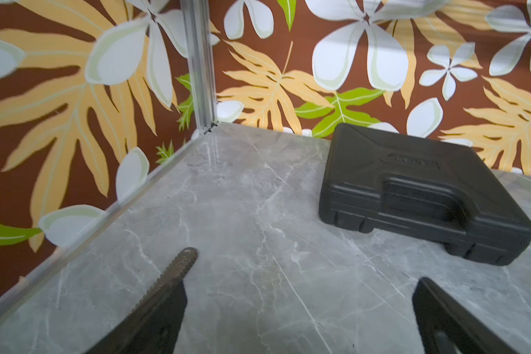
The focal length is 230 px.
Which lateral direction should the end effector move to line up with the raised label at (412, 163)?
right
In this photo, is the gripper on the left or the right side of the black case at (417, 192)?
left
